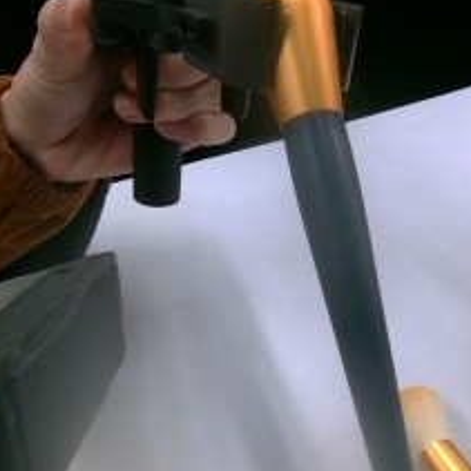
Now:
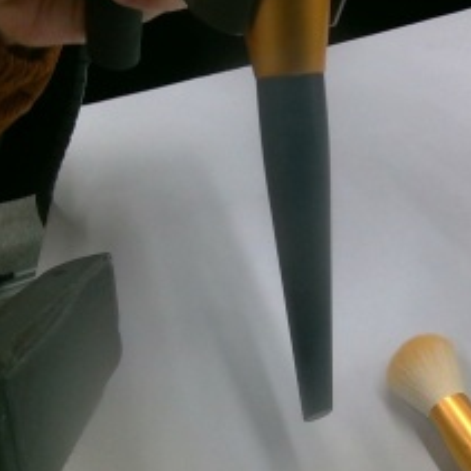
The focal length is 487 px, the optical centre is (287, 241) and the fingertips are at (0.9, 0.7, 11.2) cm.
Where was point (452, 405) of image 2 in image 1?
[438, 449]
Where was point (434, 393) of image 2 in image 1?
[422, 440]
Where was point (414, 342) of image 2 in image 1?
[402, 394]
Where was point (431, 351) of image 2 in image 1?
[419, 401]
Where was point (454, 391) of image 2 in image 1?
[440, 437]
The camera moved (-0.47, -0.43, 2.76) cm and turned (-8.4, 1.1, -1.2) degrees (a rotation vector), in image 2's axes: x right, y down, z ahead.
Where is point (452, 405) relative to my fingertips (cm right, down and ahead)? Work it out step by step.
Match in image 1: (438, 449)
Lens distortion: small
With the camera's turn undone = (438, 449) rotated by (8.4, -1.1, 1.2) degrees = (417, 371)
Parallax in x = 417 - 452 = -35 px
Pixels from centre = 417 - 287 = 130 px
Depth = (focal length * move right - pixels from centre * move ahead) / parallax = (487 * (-0.47) - 130 * 2.76) / (-35) = (-228.89 - 358.8) / (-35) = -587.69 / (-35) = 16.8 cm
Right of the camera = (x - centre x) * depth / focal length = (452 - 287) * 16.8 / 487 = 5.7 cm
Down from the camera = (y - centre y) * depth / focal length = (405 - 241) * 16.8 / 487 = 5.7 cm
Offset = (right, down, depth) - fingertips = (5.7, 5.7, 16.8) - (0.9, 0.7, 11.2) = (4.8, 5.0, 5.6) cm
Between the fingers? no
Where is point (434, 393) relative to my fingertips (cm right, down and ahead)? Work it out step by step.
Match in image 1: (422, 440)
Lens distortion: small
With the camera's turn undone = (422, 440) rotated by (8.4, -1.1, 1.2) degrees = (403, 363)
Parallax in x = 403 - 434 = -31 px
Pixels from centre = 403 - 287 = 116 px
Depth = (focal length * move right - pixels from centre * move ahead) / parallax = (487 * (-0.47) - 116 * 2.76) / (-31) = (-228.89 - 320.16) / (-31) = -549.05 / (-31) = 17.7 cm
Right of the camera = (x - centre x) * depth / focal length = (434 - 287) * 17.7 / 487 = 5.3 cm
Down from the camera = (y - centre y) * depth / focal length = (393 - 241) * 17.7 / 487 = 5.5 cm
Offset = (right, down, depth) - fingertips = (5.3, 5.5, 17.7) - (0.9, 0.7, 11.2) = (4.4, 4.8, 6.5) cm
Between the fingers? no
